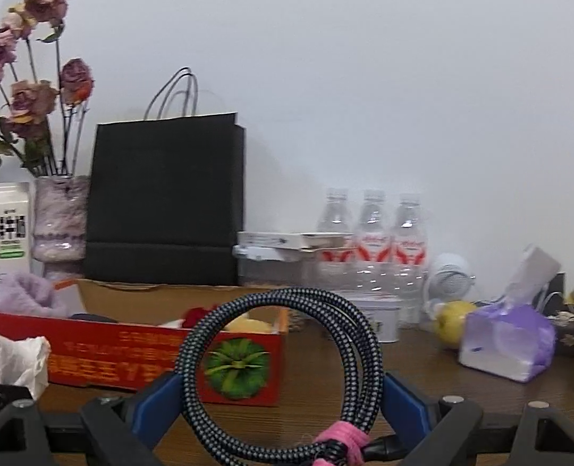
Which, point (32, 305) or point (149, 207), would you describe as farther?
point (149, 207)

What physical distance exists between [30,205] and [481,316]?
28.04 inches

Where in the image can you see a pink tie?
[353,437]

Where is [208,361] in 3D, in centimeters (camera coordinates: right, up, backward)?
(-6.8, -10.9, -32.2)

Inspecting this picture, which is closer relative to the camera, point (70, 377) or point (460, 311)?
point (70, 377)

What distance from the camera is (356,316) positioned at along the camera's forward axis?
148 mm

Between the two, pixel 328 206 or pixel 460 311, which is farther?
pixel 328 206

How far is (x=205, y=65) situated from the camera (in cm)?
68.4

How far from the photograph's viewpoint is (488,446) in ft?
0.256

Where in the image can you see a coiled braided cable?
[281, 380]

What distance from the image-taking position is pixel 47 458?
5.7cm

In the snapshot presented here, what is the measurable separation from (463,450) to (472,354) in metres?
0.423

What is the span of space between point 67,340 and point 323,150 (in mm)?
507

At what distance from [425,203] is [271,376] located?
1.525ft

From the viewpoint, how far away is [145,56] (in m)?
0.690

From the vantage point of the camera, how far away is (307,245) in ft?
1.752

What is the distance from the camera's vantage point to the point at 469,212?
662mm

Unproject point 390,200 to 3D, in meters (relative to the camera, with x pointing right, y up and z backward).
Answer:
(0.179, 0.060, -0.670)

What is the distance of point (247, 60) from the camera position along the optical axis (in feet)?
2.229
